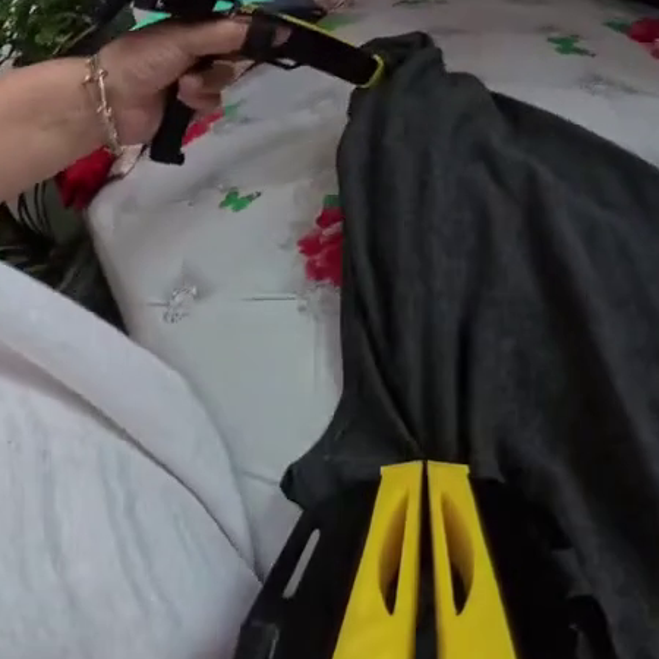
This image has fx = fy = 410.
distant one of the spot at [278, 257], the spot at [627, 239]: The spot at [278, 257].
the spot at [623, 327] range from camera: 0.16 m.
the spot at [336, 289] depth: 0.24 m.
